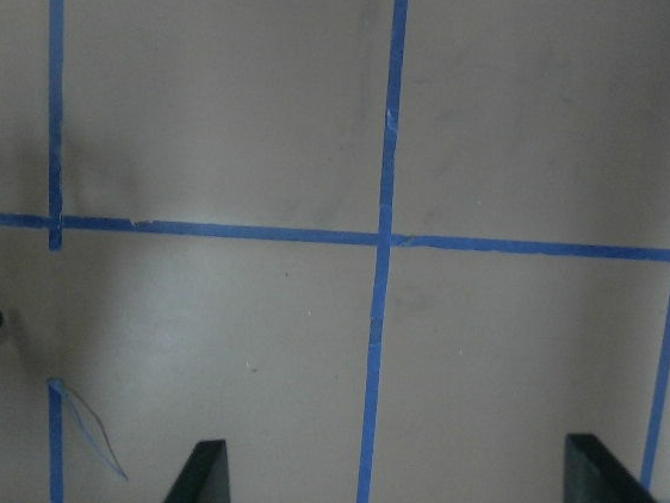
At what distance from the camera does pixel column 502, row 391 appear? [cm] 44.7 cm
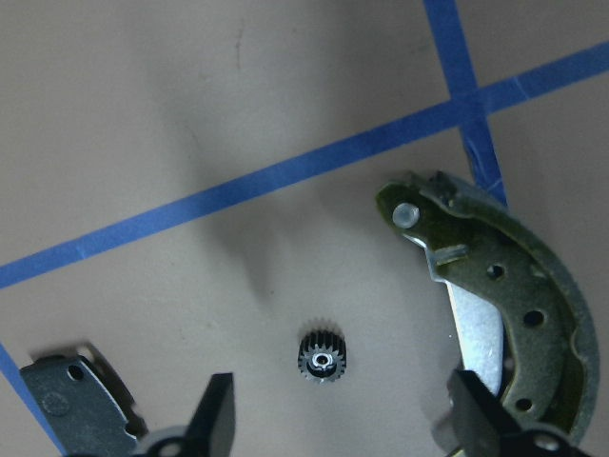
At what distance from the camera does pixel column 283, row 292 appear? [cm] 19.3 cm
